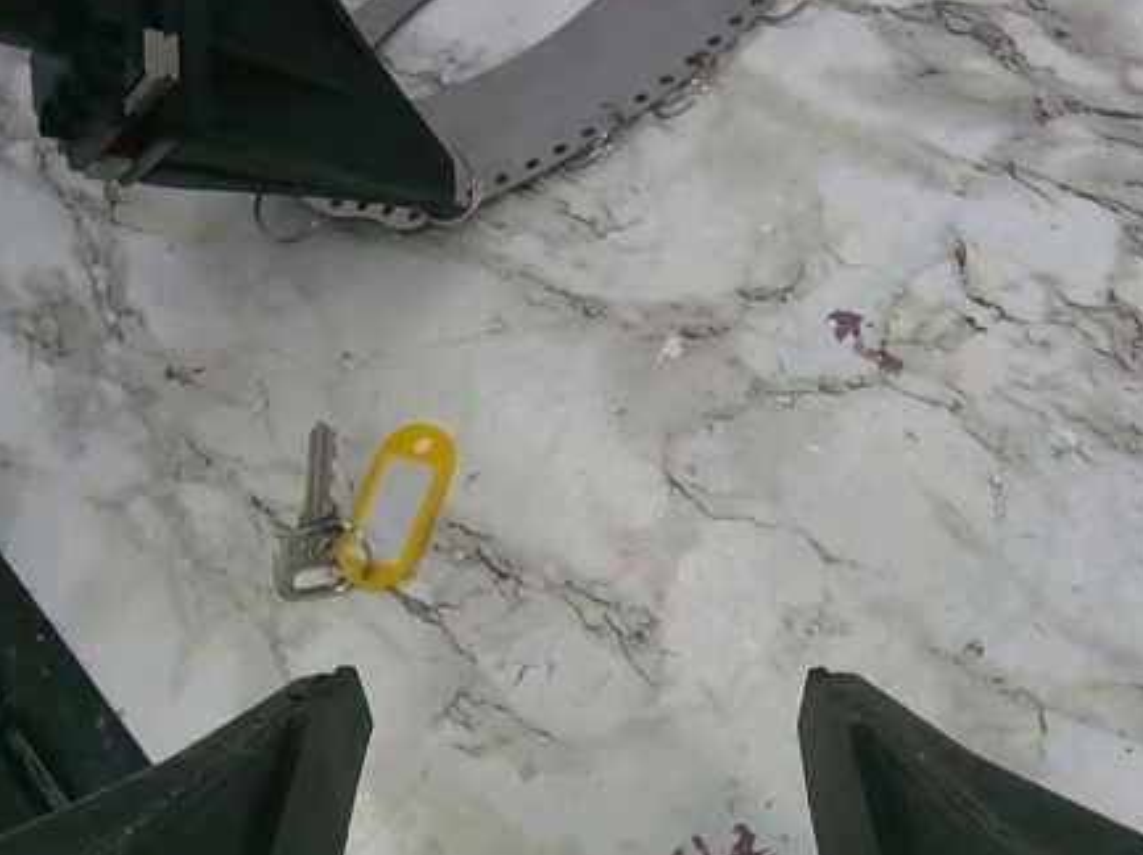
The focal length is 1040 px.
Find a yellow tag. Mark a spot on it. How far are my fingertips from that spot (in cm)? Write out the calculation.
Where the fingertips would meet: at (574, 703), depth: about 14.9 cm
Yellow tag: at (386, 534), depth: about 27.5 cm
Ahead = object depth - fingertip depth = 27.5 - 14.9 = 12.6 cm
Right of the fingertips: about -5.5 cm
Down from the fingertips: about -2.8 cm
Distance = sqrt(ahead^2 + right^2 + down^2) = sqrt(12.6^2 + (-5.5)^2 + (-2.8)^2) = 14.0 cm
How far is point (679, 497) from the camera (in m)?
0.26
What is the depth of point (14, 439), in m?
0.32
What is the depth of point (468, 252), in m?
0.31
